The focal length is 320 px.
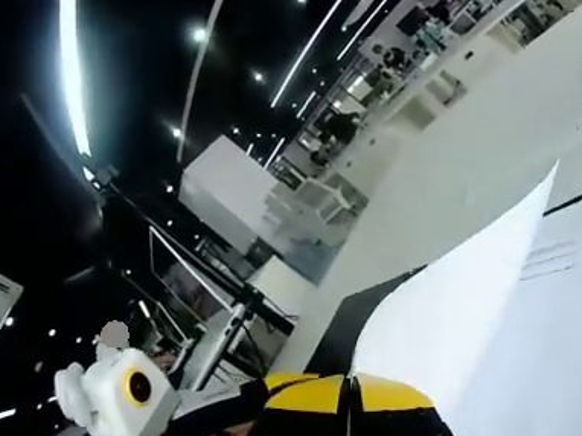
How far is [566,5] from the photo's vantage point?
2.010 meters

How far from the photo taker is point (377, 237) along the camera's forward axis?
675 millimetres

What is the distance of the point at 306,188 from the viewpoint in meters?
3.572

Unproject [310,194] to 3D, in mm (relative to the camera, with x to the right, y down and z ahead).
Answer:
(211, -266, 3609)

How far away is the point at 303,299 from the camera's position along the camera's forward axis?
2110 mm

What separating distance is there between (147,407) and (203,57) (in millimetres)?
3712

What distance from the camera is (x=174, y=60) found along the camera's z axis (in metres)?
3.094

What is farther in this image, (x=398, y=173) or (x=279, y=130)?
(x=279, y=130)

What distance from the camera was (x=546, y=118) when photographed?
344mm

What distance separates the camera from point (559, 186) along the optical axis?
243mm

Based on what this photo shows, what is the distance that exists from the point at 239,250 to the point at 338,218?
2.060m

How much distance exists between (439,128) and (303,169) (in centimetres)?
431.5

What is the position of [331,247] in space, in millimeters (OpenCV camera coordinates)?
(508, 375, 4033)

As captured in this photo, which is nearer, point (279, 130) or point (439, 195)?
point (439, 195)

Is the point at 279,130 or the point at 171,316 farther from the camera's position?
the point at 279,130

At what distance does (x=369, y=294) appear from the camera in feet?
1.628

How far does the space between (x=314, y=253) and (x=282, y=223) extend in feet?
2.001
